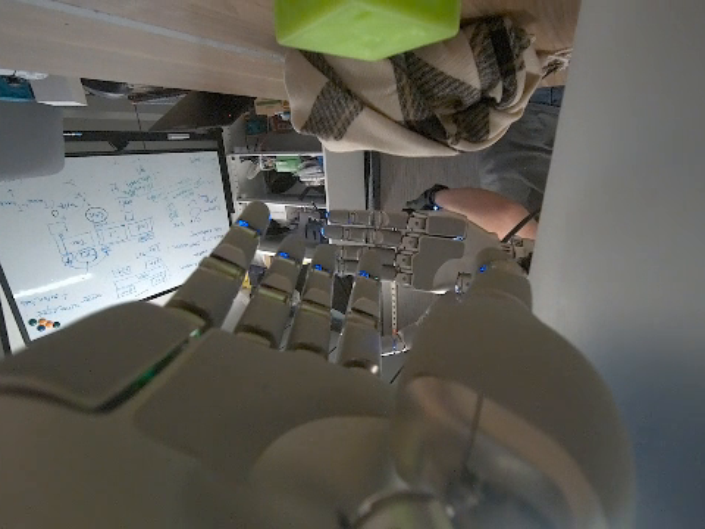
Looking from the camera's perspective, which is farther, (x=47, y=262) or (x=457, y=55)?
(x=47, y=262)

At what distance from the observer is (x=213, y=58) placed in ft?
1.275

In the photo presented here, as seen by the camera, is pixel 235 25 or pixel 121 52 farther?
pixel 121 52

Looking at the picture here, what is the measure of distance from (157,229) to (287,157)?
74.1 cm

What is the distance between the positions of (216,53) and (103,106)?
160.2cm

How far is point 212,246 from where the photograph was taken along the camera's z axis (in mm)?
1948

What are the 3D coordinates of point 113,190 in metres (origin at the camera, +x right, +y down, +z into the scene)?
(-1.086, -0.311, 1.569)

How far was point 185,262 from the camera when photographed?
1.855 metres

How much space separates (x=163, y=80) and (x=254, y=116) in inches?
63.53

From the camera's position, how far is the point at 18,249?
137.3 centimetres

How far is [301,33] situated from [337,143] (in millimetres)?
243

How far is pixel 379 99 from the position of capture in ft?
1.016

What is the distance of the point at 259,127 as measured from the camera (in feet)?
6.646

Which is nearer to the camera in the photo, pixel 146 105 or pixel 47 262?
pixel 47 262

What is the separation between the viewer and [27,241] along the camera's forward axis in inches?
54.56

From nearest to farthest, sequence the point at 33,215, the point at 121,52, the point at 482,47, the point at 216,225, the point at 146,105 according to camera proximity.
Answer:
the point at 482,47 → the point at 121,52 → the point at 33,215 → the point at 146,105 → the point at 216,225

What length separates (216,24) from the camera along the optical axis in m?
0.283

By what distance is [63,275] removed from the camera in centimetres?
148.6

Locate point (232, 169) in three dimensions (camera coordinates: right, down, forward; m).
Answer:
(-0.698, -0.514, 1.980)

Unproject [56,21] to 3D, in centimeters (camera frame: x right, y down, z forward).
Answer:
(-22.5, -17.2, 26.8)

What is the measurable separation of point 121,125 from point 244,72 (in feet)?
5.051

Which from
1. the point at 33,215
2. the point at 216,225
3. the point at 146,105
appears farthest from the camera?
the point at 216,225

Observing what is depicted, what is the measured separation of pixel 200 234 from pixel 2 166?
841 millimetres
